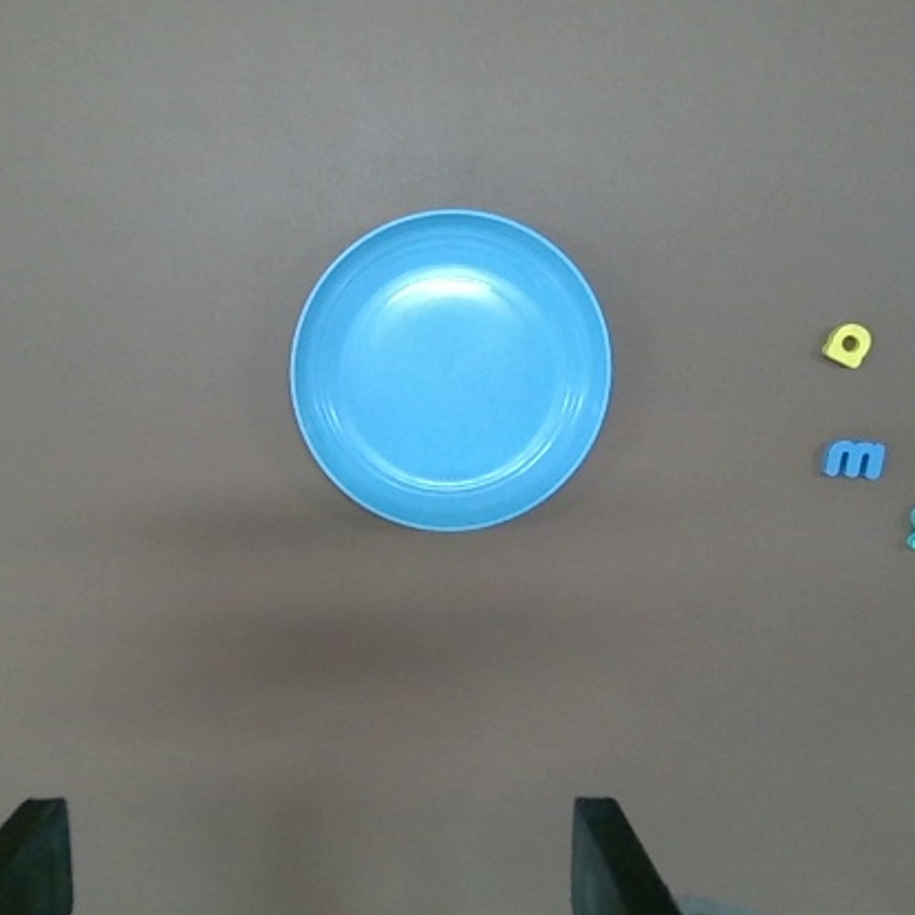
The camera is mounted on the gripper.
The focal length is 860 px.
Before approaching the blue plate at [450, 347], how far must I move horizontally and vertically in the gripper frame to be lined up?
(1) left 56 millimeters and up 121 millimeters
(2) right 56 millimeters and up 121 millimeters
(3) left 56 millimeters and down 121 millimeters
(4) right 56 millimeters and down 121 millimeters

2

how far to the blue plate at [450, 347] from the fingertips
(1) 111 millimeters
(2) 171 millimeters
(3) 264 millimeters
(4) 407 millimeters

4

